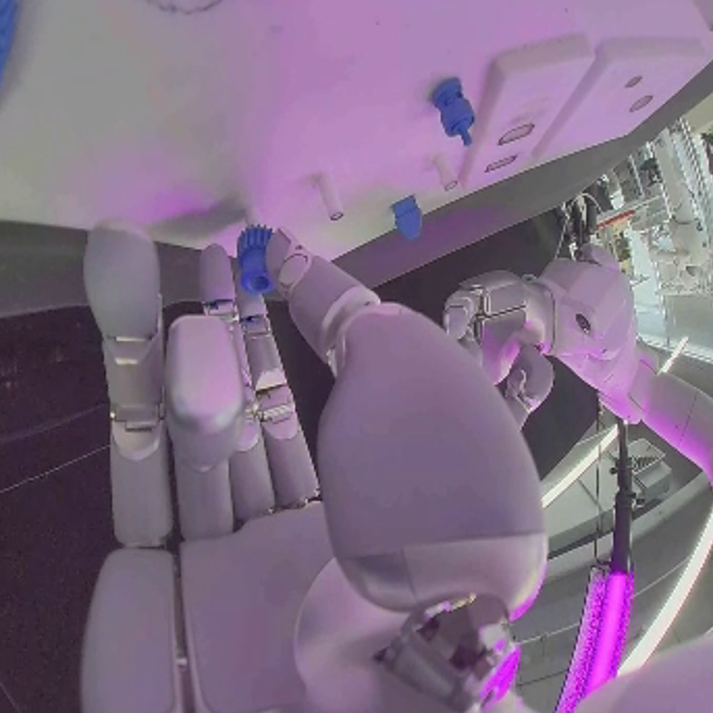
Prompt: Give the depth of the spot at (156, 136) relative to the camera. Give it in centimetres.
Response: 5.8 centimetres

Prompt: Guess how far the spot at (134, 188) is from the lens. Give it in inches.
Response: 2.8 inches

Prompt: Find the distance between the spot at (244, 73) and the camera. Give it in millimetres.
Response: 56 millimetres

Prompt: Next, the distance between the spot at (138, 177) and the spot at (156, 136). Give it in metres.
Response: 0.018 metres

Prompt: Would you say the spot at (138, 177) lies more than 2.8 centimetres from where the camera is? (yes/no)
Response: yes

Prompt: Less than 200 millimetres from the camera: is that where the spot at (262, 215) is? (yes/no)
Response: yes

